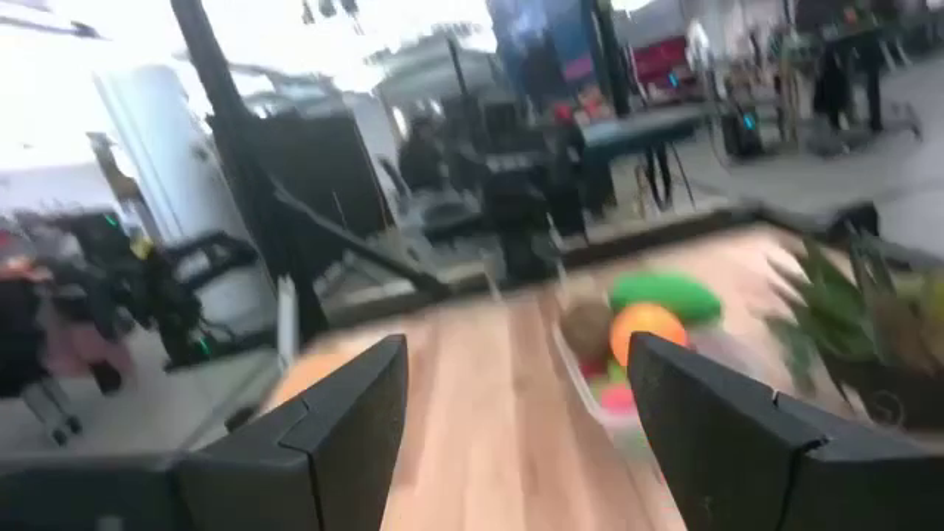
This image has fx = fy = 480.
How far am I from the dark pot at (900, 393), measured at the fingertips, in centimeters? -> 30.5 centimeters from the fingertips.
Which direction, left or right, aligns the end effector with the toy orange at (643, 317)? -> right
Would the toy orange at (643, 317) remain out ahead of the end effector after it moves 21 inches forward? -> No.
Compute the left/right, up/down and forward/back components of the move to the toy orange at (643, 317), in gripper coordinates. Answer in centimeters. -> It's 11.4 centimeters to the right, 10.2 centimeters down and 22.2 centimeters forward in the gripper's frame.
